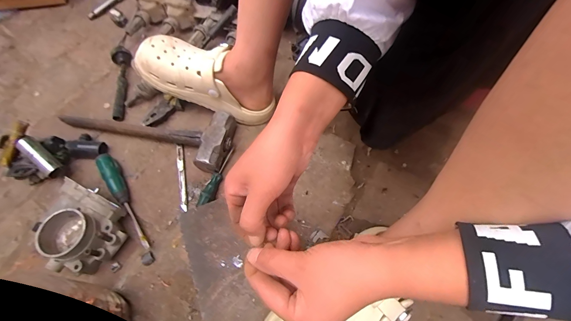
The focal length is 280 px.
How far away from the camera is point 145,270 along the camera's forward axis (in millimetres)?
422

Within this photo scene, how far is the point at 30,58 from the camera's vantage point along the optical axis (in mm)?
629

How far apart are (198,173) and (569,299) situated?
46.9 centimetres

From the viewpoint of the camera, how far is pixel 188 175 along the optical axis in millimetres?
497

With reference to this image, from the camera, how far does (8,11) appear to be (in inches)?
26.54

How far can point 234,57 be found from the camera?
466 millimetres

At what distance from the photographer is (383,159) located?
1.704 feet

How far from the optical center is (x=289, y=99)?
0.265 meters

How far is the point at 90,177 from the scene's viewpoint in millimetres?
493

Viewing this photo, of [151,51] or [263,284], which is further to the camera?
[151,51]

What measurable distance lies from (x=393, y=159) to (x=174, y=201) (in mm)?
391

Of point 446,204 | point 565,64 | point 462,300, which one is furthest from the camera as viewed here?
point 446,204

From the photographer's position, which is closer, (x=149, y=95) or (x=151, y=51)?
(x=151, y=51)

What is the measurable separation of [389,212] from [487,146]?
0.284 meters

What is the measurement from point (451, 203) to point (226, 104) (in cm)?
39.6

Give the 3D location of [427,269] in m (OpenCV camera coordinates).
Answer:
(0.096, 0.074, 0.193)

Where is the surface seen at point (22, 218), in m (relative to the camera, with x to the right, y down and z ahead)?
(-0.424, 0.094, 0.459)

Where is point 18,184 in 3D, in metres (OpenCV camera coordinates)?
(-0.452, 0.040, 0.482)

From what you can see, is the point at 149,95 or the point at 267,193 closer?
the point at 267,193

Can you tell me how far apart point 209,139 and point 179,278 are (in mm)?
221

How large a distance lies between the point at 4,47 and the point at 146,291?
65.4cm

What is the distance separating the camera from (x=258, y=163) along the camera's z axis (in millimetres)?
254

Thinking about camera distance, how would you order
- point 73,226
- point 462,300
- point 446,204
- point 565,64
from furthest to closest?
1. point 73,226
2. point 446,204
3. point 462,300
4. point 565,64
